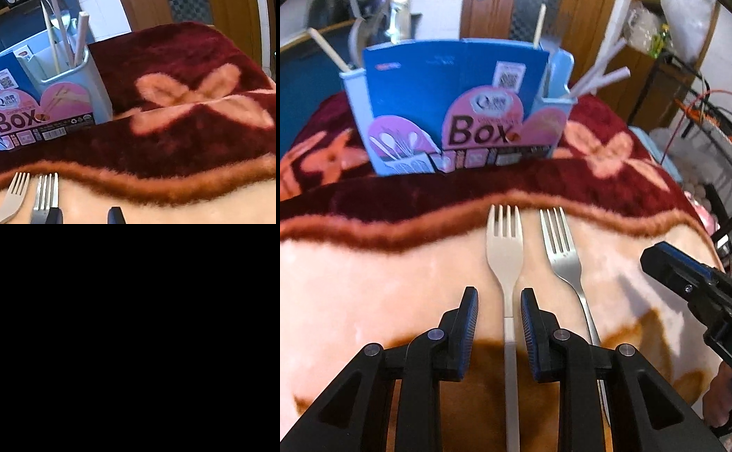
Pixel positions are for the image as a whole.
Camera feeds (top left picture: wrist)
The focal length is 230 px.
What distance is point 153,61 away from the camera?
33.9cm

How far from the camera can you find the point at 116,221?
0.10 meters

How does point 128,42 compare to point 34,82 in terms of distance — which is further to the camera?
point 128,42

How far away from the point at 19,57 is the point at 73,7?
1384mm

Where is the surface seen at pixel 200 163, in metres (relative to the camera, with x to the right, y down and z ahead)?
(0.050, 0.037, 0.167)

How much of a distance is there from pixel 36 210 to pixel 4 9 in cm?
103.3

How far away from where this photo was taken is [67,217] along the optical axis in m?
0.15

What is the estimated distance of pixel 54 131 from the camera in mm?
236

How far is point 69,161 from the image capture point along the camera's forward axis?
201 millimetres

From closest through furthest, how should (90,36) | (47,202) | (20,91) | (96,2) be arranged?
(47,202) < (20,91) < (96,2) < (90,36)

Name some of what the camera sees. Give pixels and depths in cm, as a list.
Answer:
- metal fork (44, 199): 16.5 cm
- white fork (10, 203): 16.9 cm

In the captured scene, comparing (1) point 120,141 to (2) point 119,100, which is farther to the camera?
(2) point 119,100

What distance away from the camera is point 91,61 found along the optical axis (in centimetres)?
23.3

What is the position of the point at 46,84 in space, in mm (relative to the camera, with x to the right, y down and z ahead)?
(-86, -29, 204)

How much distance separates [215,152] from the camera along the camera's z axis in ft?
0.56

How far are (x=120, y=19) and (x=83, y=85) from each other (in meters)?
1.40

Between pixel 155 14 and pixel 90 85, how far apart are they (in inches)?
51.51

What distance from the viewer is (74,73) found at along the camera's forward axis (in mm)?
207
